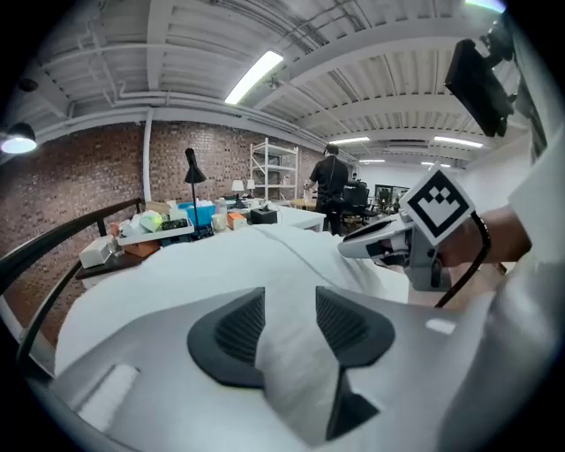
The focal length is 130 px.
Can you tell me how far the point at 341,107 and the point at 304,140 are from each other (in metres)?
1.642

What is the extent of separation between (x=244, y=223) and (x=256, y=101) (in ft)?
8.650

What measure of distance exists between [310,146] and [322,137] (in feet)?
3.088

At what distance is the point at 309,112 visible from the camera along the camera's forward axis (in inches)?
111.24

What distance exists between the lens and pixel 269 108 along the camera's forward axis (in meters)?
2.598

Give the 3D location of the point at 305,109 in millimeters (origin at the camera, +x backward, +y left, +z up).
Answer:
(-2710, -494, 2787)

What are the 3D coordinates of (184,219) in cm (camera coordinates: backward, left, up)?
(-61.6, 53.8, 1.7)

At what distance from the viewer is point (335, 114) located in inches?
101.73

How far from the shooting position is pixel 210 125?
2.146m

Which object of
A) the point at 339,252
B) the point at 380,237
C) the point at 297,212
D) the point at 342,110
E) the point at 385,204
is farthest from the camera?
the point at 385,204

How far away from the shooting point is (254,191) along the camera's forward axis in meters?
3.169

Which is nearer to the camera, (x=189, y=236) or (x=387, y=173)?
(x=189, y=236)

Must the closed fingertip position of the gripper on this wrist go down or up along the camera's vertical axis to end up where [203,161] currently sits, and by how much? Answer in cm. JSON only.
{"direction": "up", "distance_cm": 124.8}

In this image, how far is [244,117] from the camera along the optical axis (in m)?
2.504

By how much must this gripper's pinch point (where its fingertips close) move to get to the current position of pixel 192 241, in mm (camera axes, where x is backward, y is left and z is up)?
(-551, 530, -53)

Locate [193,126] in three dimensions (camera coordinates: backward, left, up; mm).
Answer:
(-1939, 1767, 1846)

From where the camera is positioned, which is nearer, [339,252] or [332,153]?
[339,252]

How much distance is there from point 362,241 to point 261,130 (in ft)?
11.874

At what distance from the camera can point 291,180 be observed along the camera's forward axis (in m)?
3.822

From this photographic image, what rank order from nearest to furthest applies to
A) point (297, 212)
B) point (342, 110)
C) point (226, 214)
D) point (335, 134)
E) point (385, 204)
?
point (226, 214) < point (297, 212) < point (342, 110) < point (335, 134) < point (385, 204)

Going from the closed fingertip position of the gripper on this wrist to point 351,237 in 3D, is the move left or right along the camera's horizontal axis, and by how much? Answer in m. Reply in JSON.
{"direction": "right", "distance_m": 0.111}

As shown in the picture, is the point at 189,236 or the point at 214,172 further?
the point at 214,172

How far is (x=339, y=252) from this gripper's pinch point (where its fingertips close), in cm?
12.5

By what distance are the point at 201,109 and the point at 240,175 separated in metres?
1.635

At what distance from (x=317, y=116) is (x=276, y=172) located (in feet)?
6.075

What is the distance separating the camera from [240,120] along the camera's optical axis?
2486 millimetres

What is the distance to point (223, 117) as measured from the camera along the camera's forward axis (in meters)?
2.237
